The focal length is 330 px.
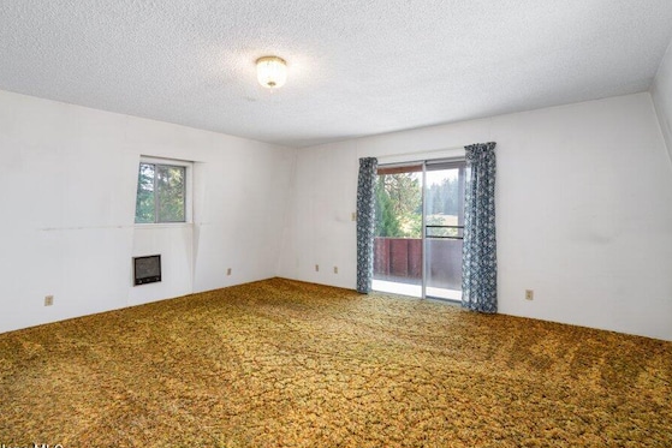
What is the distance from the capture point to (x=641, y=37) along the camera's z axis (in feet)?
7.90

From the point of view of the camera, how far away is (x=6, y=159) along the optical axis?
314cm

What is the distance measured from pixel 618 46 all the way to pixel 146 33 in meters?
3.44

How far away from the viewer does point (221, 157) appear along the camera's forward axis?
16.8 feet

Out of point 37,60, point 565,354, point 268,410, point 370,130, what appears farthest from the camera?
point 370,130

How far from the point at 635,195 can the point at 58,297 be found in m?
6.36

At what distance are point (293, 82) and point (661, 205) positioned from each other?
151 inches

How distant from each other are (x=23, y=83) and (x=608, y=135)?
19.7 ft

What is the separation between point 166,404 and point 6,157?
3.11 m

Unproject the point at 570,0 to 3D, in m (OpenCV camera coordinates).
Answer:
(1.36, -1.31, 1.96)

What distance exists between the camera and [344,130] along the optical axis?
16.0ft

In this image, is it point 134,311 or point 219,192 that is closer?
point 134,311

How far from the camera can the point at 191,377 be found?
2.47 metres

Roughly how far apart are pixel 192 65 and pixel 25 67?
145 centimetres

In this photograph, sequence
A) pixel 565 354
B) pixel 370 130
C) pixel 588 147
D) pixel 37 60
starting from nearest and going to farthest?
pixel 37 60 → pixel 565 354 → pixel 588 147 → pixel 370 130

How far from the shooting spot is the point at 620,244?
3.61 meters

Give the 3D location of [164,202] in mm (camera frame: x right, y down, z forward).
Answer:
(-2599, -330, 4751)

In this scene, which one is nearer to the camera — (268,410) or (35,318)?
(268,410)

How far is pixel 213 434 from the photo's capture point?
6.08 feet

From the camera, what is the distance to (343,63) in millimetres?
2670

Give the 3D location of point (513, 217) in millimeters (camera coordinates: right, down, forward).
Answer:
(2205, -82, 4202)

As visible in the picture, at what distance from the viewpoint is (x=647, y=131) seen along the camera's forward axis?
3481 mm

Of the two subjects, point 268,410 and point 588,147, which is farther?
point 588,147
